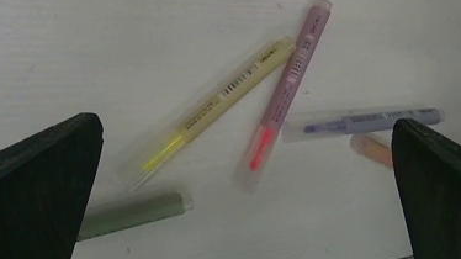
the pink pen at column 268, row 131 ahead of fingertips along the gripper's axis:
7 centimetres
